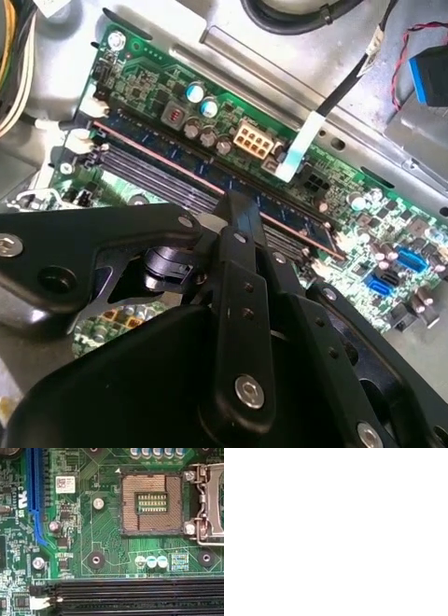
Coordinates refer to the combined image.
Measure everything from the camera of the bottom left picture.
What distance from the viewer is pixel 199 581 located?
7.99 inches

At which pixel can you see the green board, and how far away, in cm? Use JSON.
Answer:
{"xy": [95, 515], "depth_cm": 21.3}

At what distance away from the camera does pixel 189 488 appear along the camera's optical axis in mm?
207

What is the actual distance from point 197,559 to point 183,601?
30 millimetres

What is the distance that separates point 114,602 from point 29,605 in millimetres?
58

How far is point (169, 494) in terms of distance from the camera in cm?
20.8

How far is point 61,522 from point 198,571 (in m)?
0.099

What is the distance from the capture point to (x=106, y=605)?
8.17 inches

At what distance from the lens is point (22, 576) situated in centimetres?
21.7

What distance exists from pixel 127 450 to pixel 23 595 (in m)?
0.120

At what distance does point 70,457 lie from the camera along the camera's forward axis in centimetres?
21.5

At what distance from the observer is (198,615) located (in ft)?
0.662

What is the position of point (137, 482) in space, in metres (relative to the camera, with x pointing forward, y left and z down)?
(0.210, -0.017, -0.033)

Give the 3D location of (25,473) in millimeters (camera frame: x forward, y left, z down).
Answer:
(217, 57, -39)

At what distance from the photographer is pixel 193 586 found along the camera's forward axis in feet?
0.667
